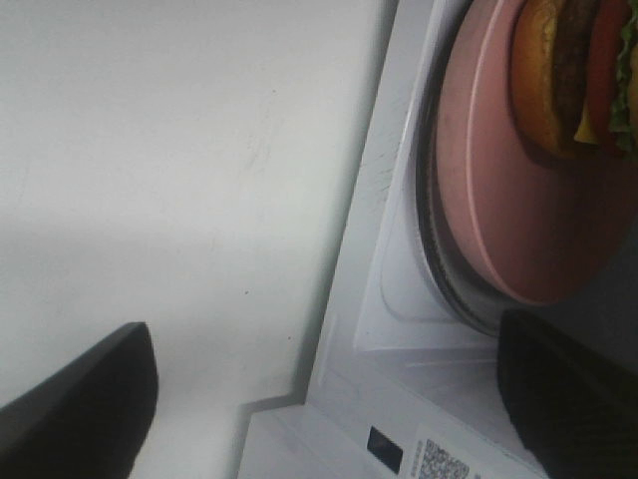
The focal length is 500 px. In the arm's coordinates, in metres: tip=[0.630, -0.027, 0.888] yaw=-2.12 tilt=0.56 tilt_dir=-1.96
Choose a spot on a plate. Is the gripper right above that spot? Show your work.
Plate: pixel (517, 200)
Going straight down, the gripper lands at: (152, 214)
Error right in the image ≈ 0.199 m
Error up in the image ≈ -0.006 m (measured parallel to the ground, though from here the point appears above the landing spot)
Image right, in the arm's axes = (cos(yaw), sin(yaw)) = (cos(-2.12), sin(-2.12)) = (-0.522, -0.853)
Image up, in the arm's axes = (-sin(yaw), cos(yaw)) = (0.853, -0.522)
Move = error right × image right + error up × image up = 0.199 × (-0.522, -0.853) + (-0.006) × (0.853, -0.522) = (-0.109, -0.167) m
Goal = tip + move = (0.630, -0.027) + (-0.109, -0.167) = (0.521, -0.194) m
Length of the move = √((-0.109)² + (-0.167)²) = 0.199 m
Lined up (within 0.02 m)? 0.199 ≥ 0.02, so no
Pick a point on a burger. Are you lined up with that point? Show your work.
Burger: pixel (578, 69)
Going straight down, the gripper lands at: (152, 214)
Error right in the image ≈ 0.182 m
Error up in the image ≈ 0.069 m
Image right, in the arm's axes = (cos(yaw), sin(yaw)) = (cos(-2.12), sin(-2.12)) = (-0.522, -0.853)
Image up, in the arm's axes = (-sin(yaw), cos(yaw)) = (0.853, -0.522)
Move = error right × image right + error up × image up = 0.182 × (-0.522, -0.853) + 0.069 × (0.853, -0.522) = (-0.036, -0.191) m
Goal = tip + move = (0.630, -0.027) + (-0.036, -0.191) = (0.594, -0.218) m
Length of the move = √((-0.036)² + (-0.191)²) = 0.194 m
Lined up (within 0.02 m)? 0.194 ≥ 0.02, so no
